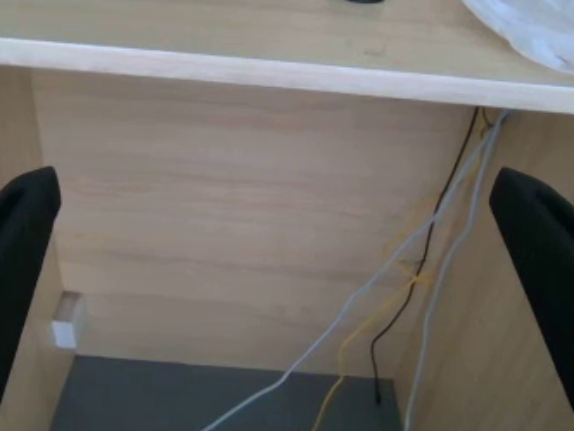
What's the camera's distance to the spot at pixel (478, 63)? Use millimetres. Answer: About 424mm.
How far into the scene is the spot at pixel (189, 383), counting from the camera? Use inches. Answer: About 51.4in.
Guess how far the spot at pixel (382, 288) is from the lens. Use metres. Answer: About 1.187m.
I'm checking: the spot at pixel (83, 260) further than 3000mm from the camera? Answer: No.
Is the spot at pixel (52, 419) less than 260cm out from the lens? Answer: Yes.
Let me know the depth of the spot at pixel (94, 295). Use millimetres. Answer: About 1208mm.
